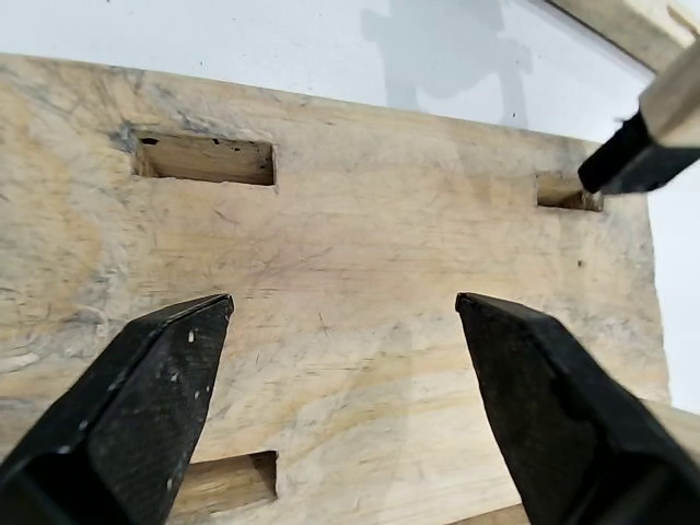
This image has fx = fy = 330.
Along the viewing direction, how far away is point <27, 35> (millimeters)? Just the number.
101
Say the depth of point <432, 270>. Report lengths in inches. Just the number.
4.7
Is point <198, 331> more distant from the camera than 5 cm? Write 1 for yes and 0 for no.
1
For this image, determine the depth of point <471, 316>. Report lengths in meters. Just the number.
0.091
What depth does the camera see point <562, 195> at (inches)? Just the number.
5.8
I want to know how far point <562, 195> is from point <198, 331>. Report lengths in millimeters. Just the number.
156
